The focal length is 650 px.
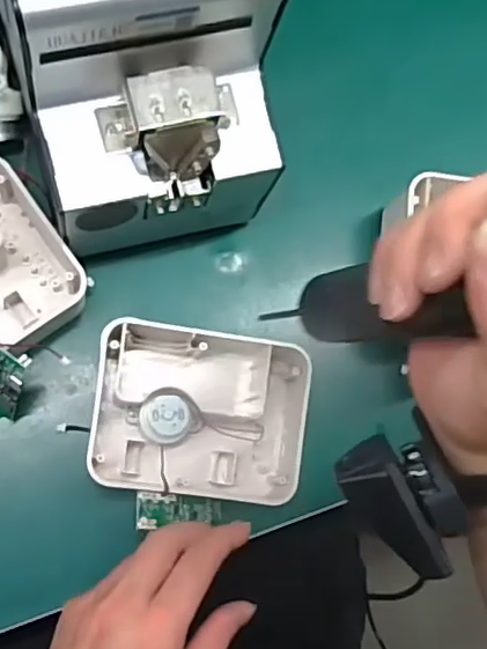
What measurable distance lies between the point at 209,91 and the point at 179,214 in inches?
2.95

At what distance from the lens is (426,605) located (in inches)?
23.39

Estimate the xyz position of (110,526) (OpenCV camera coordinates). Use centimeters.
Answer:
(-8.7, 13.3, 40.4)

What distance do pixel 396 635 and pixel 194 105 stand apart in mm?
499

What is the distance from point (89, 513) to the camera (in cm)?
40.4

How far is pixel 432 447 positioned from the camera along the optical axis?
29.7 centimetres

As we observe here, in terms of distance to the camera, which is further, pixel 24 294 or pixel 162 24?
pixel 24 294

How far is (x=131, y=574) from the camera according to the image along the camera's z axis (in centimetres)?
31.2

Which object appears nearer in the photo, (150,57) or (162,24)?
(162,24)

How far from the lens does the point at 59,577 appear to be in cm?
40.0

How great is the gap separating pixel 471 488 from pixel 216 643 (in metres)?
0.154

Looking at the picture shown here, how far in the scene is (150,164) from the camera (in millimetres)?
374

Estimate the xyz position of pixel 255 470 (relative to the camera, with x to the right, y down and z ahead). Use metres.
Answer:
(0.007, 0.099, 0.429)

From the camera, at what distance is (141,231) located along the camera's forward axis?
40.7 centimetres

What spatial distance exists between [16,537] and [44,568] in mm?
28

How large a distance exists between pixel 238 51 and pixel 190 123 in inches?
2.26

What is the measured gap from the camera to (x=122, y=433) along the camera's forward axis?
408 millimetres

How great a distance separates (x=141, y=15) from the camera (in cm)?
32.9

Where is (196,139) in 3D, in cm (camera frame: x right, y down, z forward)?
(-2.7, -9.0, 36.9)

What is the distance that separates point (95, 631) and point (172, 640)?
3.8 cm
